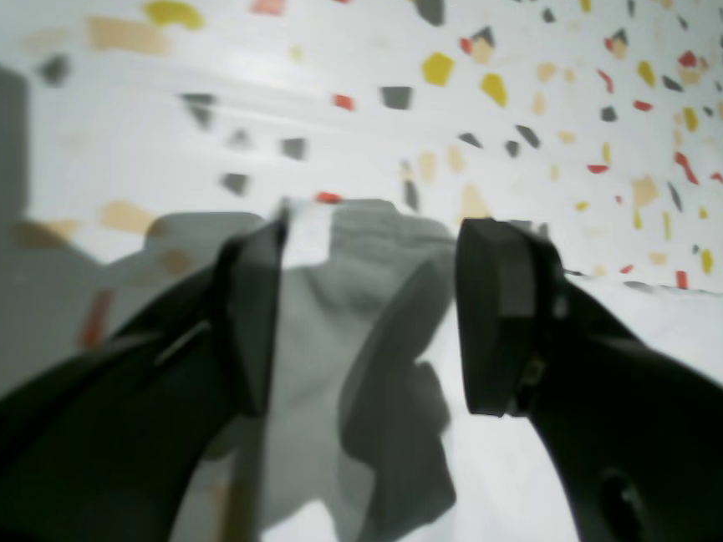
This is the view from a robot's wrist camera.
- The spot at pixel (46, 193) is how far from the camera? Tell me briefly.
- 91 millimetres from the camera.
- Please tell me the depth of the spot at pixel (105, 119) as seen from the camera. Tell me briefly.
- Around 98 millimetres.
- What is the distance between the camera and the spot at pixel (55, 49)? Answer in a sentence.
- It's about 96 millimetres away.
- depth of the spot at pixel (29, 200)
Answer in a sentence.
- It's roughly 90 millimetres from the lens.
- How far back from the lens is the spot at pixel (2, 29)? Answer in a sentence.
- I'd say 92 millimetres.
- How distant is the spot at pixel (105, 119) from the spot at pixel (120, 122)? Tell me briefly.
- About 3 millimetres, straight-line.
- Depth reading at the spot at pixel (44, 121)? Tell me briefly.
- 93 millimetres, roughly.
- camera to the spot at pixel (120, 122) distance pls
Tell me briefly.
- About 99 millimetres.
